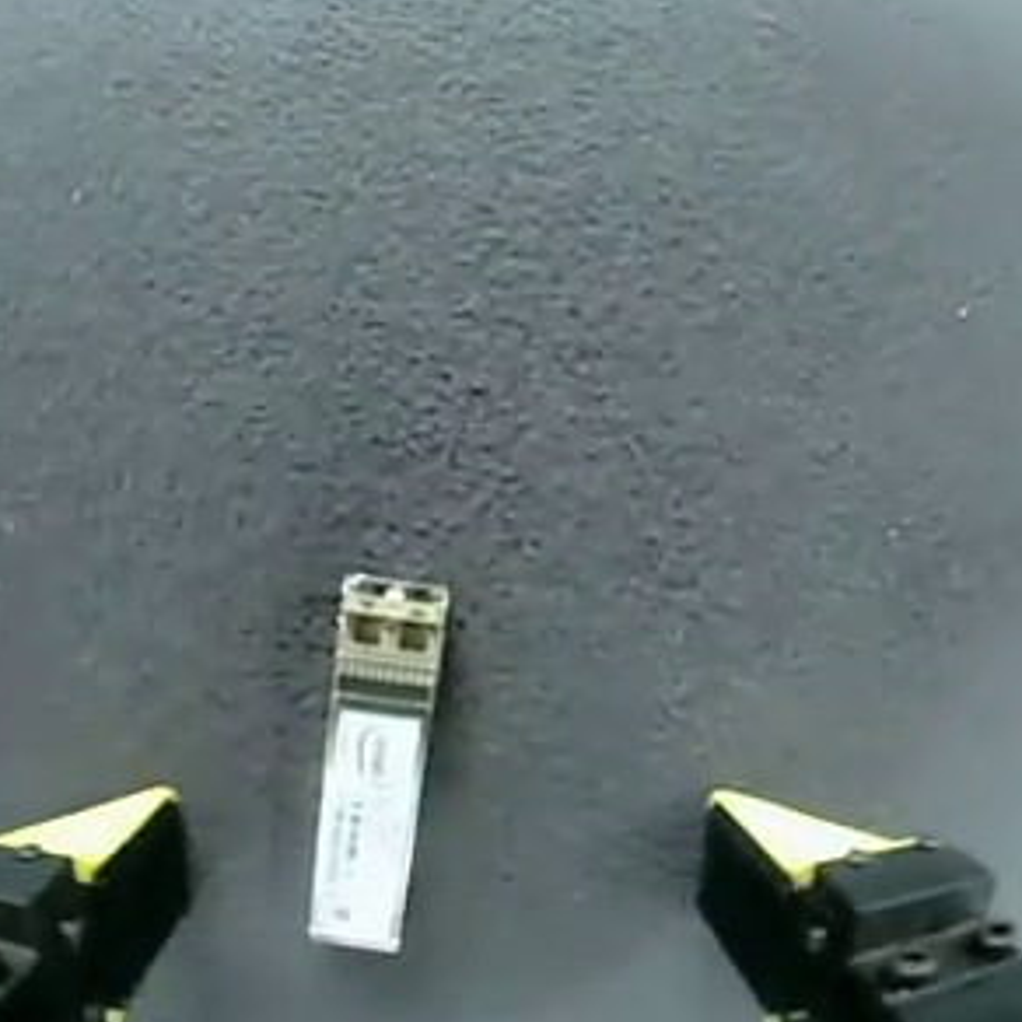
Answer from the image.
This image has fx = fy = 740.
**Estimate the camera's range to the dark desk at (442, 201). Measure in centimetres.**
Roughly 10 cm from the viewpoint.

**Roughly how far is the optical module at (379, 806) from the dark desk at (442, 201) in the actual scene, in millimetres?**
The distance is about 87 mm.

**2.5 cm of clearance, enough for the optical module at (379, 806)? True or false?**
true

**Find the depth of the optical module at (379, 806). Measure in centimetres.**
It's about 9 cm away.

